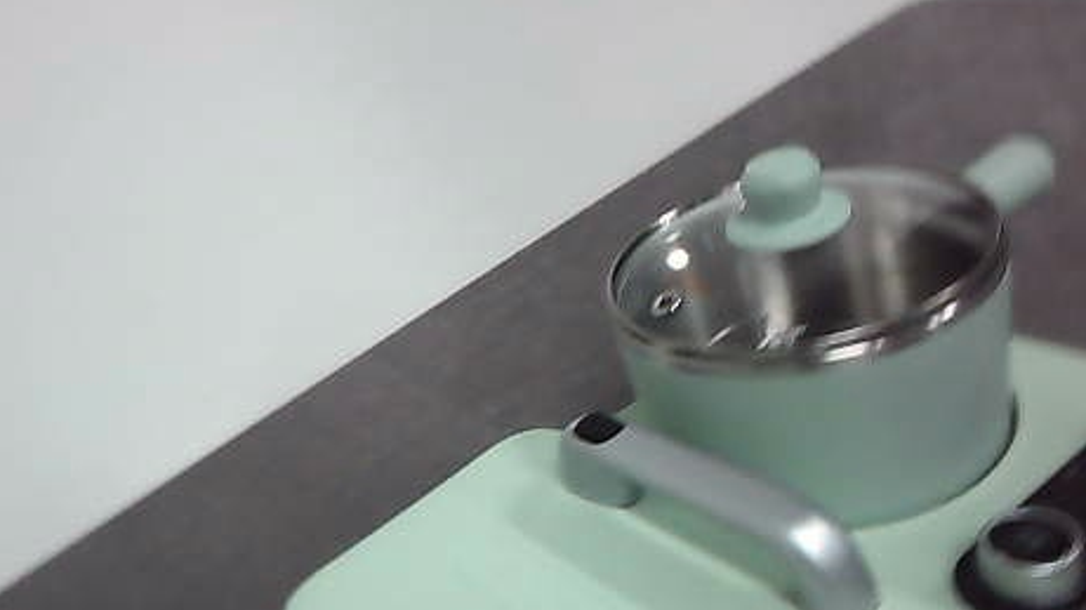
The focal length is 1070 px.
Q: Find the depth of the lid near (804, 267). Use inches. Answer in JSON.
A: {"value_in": 17.3}
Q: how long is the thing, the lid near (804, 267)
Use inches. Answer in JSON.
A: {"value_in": 6.2}
